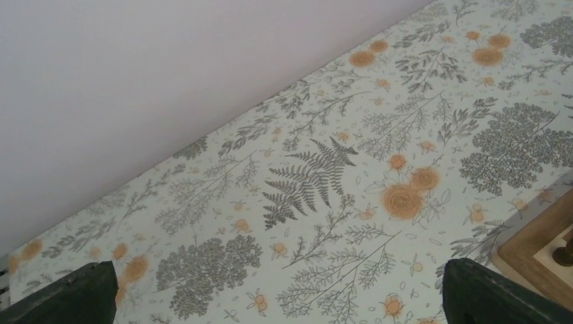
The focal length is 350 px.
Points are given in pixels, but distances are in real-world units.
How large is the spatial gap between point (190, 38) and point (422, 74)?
340 mm

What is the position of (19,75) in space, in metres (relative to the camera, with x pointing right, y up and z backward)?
(-0.297, 0.097, -0.368)

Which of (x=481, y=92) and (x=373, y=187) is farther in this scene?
(x=481, y=92)

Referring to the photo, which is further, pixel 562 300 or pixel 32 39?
pixel 32 39

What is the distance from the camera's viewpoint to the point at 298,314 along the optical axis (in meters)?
0.360

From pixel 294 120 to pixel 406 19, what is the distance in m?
0.284

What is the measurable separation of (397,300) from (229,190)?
0.240 m

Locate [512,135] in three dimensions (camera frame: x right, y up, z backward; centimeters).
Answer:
(27.6, 3.3, -43.6)

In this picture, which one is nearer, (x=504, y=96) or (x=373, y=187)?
(x=373, y=187)

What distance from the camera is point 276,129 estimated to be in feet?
1.684

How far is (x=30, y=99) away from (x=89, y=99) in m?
0.063

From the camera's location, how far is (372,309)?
13.79 inches

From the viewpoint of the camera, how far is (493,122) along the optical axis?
1.480ft

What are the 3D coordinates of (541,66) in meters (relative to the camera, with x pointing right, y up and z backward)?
(0.353, 0.133, -0.491)

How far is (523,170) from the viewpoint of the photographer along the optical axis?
1.336 feet

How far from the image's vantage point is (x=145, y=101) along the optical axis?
18.27 inches

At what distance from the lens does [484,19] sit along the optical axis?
0.570 m

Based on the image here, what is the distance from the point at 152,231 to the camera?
45.0 centimetres

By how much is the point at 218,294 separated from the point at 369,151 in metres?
0.256

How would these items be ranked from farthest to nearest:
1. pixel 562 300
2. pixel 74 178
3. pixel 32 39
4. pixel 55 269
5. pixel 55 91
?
pixel 74 178 → pixel 55 269 → pixel 55 91 → pixel 32 39 → pixel 562 300

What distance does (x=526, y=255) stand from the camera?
0.331 m

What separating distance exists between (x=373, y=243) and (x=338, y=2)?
36.5 cm

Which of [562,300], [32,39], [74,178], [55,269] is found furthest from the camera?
[74,178]
